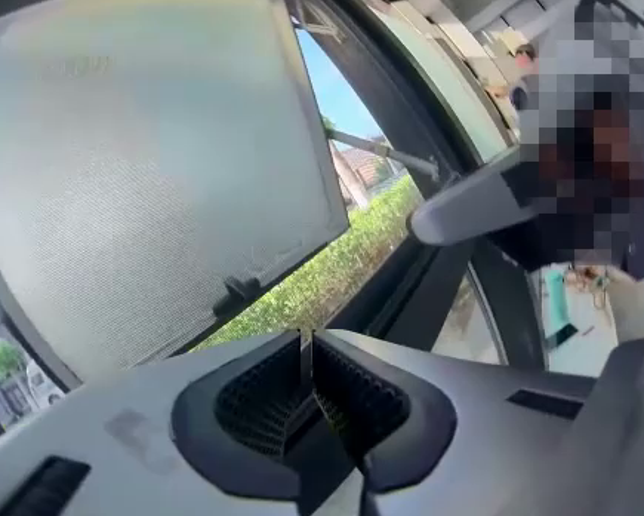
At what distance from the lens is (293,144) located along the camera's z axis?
1.747ft

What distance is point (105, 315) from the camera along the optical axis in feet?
0.994

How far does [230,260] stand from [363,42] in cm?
56.7

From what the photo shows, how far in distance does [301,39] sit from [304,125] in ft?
0.804

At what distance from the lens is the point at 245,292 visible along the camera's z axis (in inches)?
18.79

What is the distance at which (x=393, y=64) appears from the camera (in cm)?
35.6

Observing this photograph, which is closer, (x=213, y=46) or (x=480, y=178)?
(x=480, y=178)

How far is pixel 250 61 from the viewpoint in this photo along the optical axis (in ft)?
1.300

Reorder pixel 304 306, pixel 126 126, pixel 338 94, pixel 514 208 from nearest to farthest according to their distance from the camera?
pixel 514 208 → pixel 126 126 → pixel 338 94 → pixel 304 306

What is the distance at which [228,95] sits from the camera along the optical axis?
1.269 feet

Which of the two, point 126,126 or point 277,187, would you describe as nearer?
point 126,126

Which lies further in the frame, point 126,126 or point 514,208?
point 126,126

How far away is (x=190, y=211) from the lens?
39.1 cm

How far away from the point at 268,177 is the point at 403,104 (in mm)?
346

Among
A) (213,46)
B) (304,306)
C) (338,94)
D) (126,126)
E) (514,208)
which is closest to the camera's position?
(514,208)

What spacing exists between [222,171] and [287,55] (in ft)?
1.238

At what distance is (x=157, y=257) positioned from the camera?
360 millimetres

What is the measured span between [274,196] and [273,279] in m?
0.202

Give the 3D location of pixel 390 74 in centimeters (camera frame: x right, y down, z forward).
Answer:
(15.0, -37.3, 36.4)

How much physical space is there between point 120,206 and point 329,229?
1.697ft

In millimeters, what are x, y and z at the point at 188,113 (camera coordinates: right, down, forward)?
(-265, -281, 341)

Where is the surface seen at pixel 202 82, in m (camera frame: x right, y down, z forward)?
(-0.250, -0.360, 0.340)

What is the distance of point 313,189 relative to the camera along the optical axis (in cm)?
60.0
